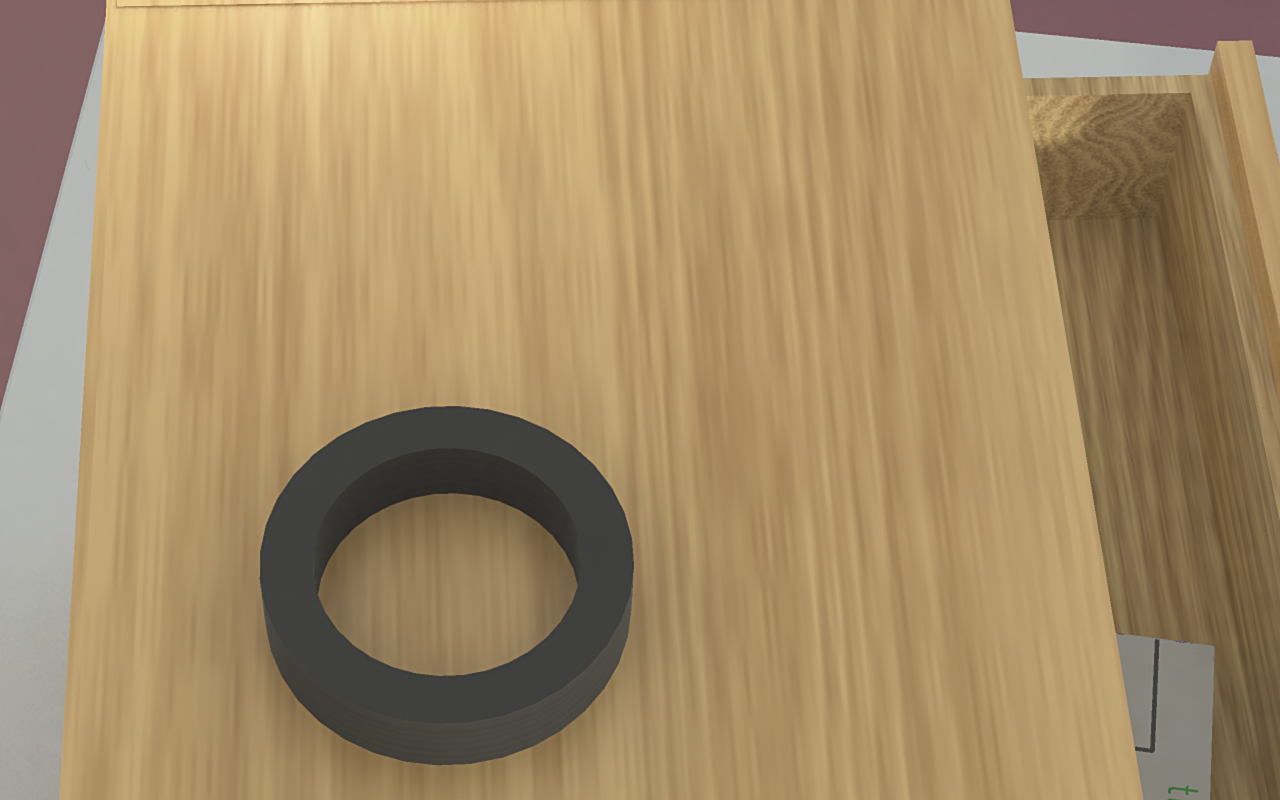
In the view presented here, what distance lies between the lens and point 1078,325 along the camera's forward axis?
1.080m

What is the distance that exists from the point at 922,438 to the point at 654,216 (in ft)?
0.381

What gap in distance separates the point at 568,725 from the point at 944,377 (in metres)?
0.168

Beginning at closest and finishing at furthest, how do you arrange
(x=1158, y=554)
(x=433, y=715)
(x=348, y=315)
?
1. (x=433, y=715)
2. (x=348, y=315)
3. (x=1158, y=554)

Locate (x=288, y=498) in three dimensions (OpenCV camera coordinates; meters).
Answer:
(-0.101, 0.028, 0.876)

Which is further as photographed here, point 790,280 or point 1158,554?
point 1158,554

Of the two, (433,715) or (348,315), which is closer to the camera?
(433,715)

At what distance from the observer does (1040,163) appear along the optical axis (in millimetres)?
1080

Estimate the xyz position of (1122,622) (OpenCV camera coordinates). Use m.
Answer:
(0.159, 0.073, 1.010)

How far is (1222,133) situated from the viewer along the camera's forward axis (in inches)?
41.03

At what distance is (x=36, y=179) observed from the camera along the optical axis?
235.0cm

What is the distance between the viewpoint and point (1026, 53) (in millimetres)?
1459

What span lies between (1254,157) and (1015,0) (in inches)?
59.05

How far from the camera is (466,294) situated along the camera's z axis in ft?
3.117

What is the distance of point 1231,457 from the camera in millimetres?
1010

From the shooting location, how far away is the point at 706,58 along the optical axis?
3.312 ft

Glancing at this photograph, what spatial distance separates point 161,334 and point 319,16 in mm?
138

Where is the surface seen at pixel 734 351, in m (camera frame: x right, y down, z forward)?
(0.029, -0.015, 0.941)

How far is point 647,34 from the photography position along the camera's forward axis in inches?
39.94

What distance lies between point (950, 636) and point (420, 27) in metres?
0.282

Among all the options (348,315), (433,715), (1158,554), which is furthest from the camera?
(1158,554)

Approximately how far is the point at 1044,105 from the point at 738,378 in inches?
7.36
